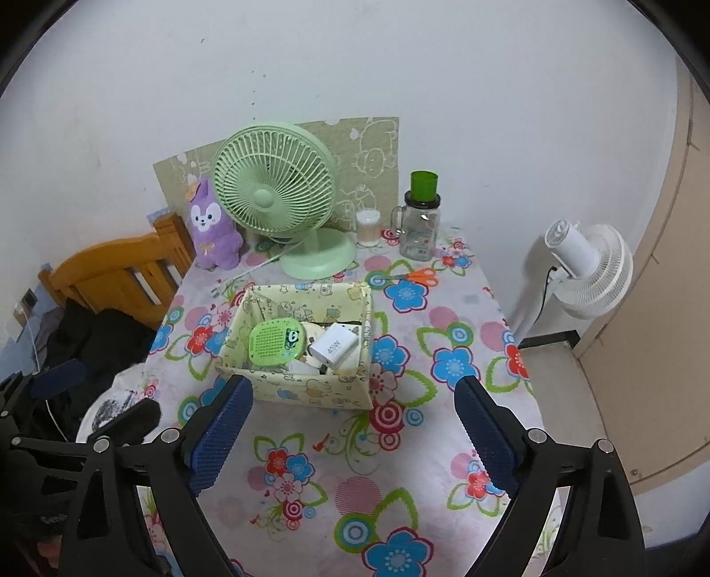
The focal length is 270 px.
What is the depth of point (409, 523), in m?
0.255
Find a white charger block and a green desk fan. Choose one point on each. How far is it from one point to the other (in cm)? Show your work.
White charger block: at (331, 349), depth ≈ 38.0 cm
Green desk fan: at (274, 179), depth ≈ 35.9 cm
Gap in the image plane ≈ 26.0 cm
Depth gap = 38.0 − 35.9 = 2.1 cm
Distance = √(gap in the image plane² + depth gap²) = √(26.0² + 2.1²) = 26.1 cm
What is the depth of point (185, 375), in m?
0.424
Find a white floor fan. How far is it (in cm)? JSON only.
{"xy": [582, 273], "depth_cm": 54.4}
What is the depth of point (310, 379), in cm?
30.4
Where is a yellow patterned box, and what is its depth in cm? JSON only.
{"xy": [309, 301], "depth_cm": 42.6}
